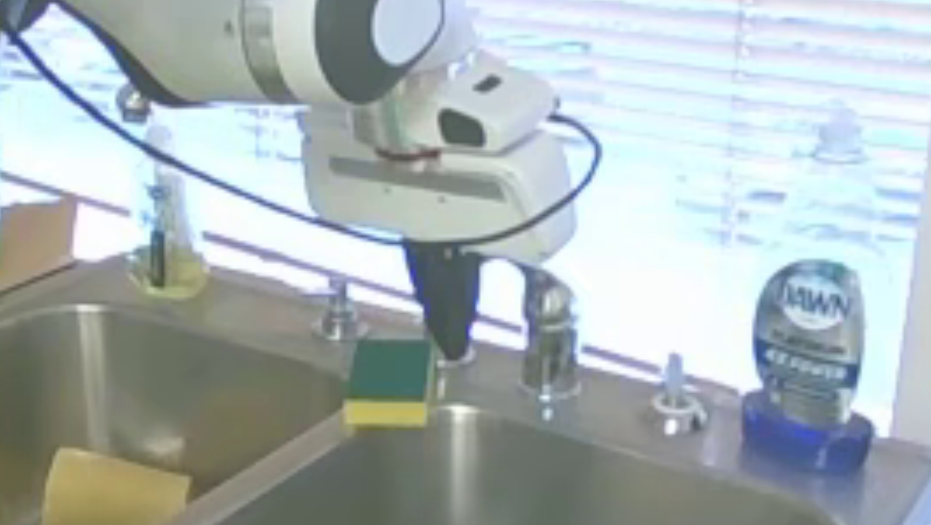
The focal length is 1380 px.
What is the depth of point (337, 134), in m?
0.887
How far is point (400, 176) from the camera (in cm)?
87.3
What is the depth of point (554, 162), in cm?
81.7
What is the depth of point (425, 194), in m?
0.864
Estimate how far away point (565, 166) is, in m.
0.824
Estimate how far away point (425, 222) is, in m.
0.876
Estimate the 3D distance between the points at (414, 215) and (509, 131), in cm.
11.1
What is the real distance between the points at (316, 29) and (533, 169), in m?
0.171
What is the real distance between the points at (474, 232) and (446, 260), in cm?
4.5
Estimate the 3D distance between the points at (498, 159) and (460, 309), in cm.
13.9
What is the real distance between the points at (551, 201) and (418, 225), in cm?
10.2
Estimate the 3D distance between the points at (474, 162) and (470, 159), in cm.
0.3
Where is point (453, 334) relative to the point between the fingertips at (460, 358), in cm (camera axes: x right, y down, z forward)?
-0.6, -1.6, -2.5
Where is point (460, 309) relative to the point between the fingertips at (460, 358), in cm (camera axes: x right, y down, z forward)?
-0.2, -3.2, -3.9
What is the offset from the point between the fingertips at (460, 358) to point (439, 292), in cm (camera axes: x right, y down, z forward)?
-1.6, -4.3, -3.8
